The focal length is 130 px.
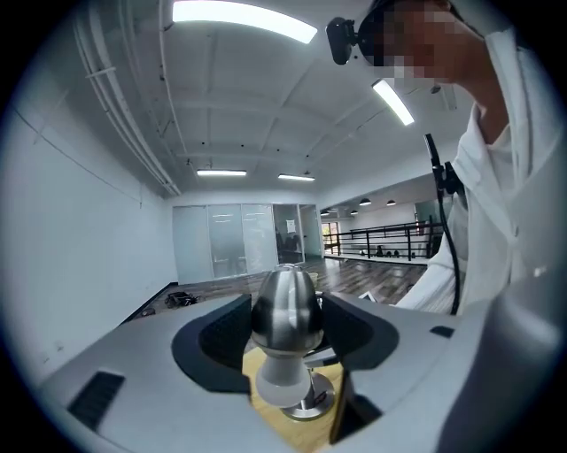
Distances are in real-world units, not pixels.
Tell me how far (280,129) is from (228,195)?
2.566 m

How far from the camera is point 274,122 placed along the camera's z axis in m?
2.730

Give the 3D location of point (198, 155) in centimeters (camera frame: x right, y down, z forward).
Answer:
(-229.9, -195.9, 295.1)

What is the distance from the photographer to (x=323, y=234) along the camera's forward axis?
572.9 centimetres

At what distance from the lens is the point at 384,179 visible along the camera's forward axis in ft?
10.311

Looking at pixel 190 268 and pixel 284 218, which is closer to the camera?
pixel 190 268

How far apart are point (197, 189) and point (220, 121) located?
224.5 cm

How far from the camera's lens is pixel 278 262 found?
4707 mm

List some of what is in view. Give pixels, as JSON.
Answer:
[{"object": "white bulb", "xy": [282, 388]}]

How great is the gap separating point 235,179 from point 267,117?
235.8 cm

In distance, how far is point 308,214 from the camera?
18.717 ft

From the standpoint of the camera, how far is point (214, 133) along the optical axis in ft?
8.770

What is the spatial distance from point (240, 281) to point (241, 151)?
12.214 feet

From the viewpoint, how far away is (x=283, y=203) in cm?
502.4

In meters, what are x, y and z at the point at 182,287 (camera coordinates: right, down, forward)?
(-2.815, 1.636, 2.951)

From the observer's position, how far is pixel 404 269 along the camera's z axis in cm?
252.6

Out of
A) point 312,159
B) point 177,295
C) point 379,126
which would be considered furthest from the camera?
point 312,159
